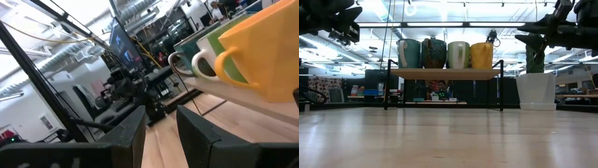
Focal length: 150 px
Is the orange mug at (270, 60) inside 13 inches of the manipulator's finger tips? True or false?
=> True
